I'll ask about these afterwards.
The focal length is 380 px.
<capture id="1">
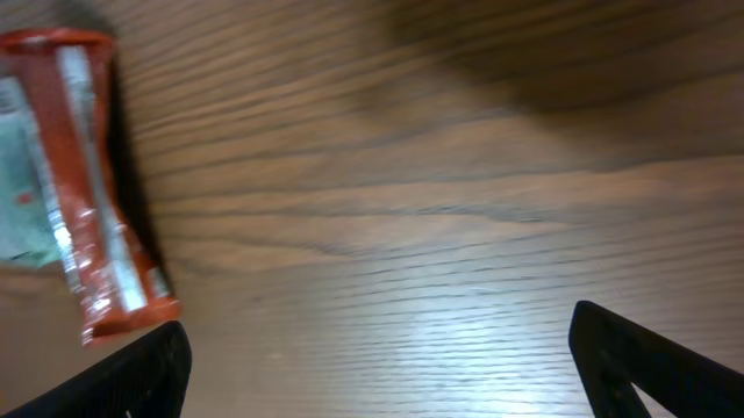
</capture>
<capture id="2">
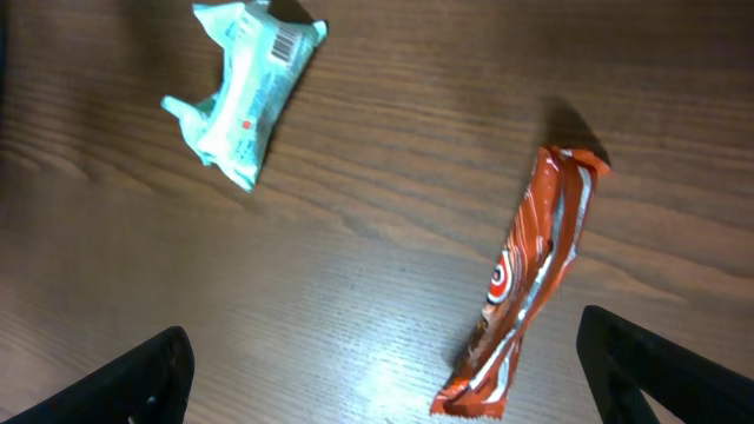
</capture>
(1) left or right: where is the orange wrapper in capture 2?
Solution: Right
